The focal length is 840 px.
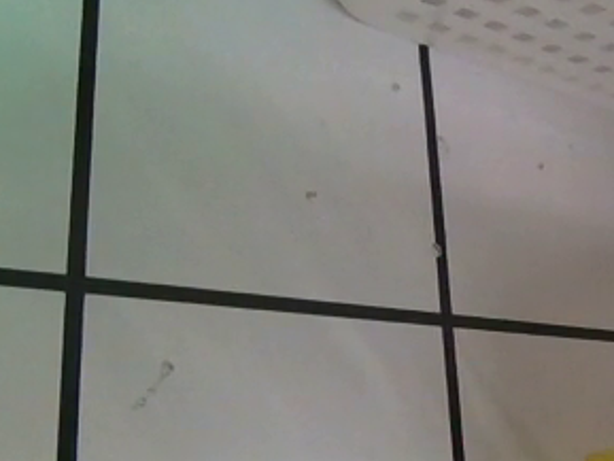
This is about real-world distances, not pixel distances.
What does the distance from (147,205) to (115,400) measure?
47 millimetres

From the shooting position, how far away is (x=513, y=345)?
243mm

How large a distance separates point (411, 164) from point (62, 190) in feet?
0.322

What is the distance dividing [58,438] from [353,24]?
0.475 ft

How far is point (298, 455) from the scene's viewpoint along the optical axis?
0.202 meters

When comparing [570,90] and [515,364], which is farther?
[570,90]

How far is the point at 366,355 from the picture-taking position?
0.720ft

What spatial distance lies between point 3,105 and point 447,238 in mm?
120

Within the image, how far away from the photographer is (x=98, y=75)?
21.4cm

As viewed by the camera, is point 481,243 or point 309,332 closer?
point 309,332

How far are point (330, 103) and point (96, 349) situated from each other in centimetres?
9.6

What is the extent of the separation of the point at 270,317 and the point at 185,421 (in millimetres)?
34

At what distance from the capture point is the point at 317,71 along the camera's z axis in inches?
9.62

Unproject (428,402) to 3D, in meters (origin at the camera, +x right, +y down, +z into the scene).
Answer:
(0.033, 0.046, 0.223)

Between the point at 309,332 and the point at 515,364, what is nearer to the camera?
the point at 309,332

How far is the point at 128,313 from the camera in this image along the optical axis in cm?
19.6

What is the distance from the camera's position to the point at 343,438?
0.209m

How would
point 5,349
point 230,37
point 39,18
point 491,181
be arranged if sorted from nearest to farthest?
point 5,349 < point 39,18 < point 230,37 < point 491,181

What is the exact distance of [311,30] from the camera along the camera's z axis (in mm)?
249

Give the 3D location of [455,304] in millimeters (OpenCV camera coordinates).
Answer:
(43, 21, 238)

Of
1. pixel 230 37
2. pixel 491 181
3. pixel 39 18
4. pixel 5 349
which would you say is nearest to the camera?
pixel 5 349

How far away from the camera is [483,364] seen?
0.236m

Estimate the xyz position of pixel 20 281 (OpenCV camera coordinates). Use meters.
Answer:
(-0.060, 0.011, 0.189)
